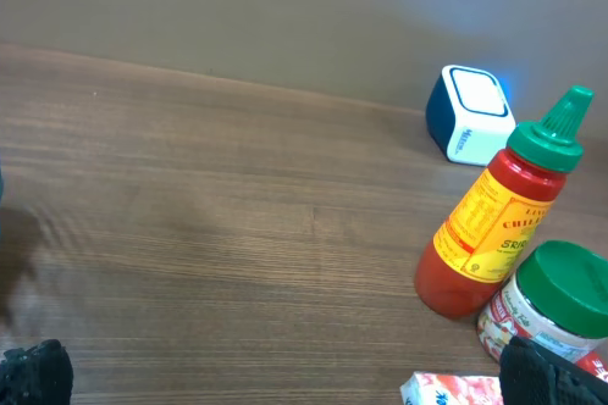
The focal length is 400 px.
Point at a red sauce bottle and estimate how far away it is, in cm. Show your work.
Location: (474, 249)
Edges: (432, 309), (586, 89)
Size in the image = sqrt((586 - 432)^2 + (309 - 89)^2) = 269 px
Physical size: about 18.1 cm
Depth = focal length * physical size / size in the image = 400 * 18.1 / 269 = 26.9 cm
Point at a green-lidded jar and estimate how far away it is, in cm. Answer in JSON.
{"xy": [567, 300], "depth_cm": 24.0}
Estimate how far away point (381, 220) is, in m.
0.399
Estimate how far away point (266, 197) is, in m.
0.391
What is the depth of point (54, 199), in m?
0.335
